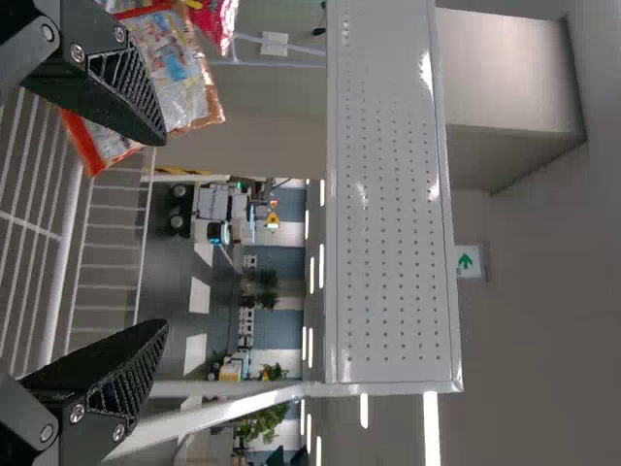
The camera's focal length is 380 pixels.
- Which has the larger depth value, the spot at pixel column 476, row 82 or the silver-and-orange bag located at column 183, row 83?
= spot at pixel column 476, row 82
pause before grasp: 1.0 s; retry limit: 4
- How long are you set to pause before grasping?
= 1.0 s
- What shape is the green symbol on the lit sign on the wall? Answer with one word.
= Arrow
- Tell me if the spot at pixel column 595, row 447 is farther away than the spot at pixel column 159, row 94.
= yes
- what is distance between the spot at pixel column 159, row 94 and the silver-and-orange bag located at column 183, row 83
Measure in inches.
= 1.7
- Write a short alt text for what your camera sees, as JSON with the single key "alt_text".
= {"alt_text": "Sideways view of a robot gripper near packaged goods on a wire rack, with a perforated metal panel and an indoor space with plants beyond"}
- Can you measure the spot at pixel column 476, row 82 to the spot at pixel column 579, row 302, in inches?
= 46.6
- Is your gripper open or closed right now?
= It's open
